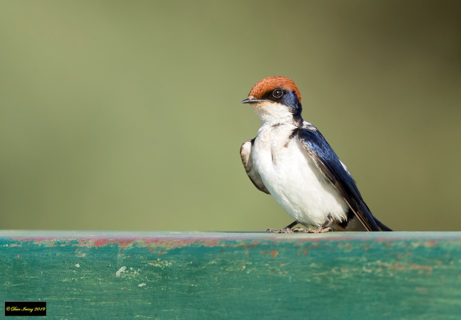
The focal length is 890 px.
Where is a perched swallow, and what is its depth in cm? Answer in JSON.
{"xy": [301, 165], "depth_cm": 56.7}
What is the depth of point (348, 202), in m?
0.563
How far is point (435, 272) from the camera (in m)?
0.412
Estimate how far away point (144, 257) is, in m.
0.444
